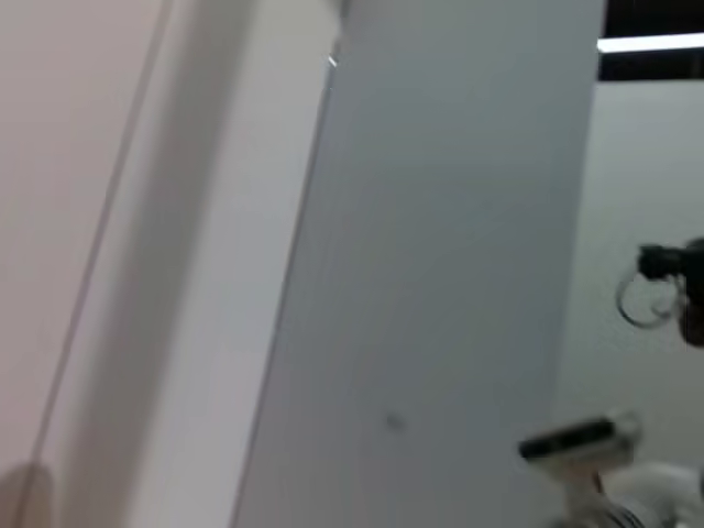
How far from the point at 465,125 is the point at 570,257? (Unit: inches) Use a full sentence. Taking depth into account, the point at 570,257 and the point at 465,125 are 9.9 inches apart.
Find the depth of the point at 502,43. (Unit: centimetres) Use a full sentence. The z-distance from the camera to the point at 502,43 is 101.9 centimetres.
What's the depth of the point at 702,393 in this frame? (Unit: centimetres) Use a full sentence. Along the camera's viewing axis, the point at 702,393 is 235.6 centimetres out.
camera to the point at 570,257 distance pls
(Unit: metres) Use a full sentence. The point at 570,257 appears at a camera distance of 0.897 metres.
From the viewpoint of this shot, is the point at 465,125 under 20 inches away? No.
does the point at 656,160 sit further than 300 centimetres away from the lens No.
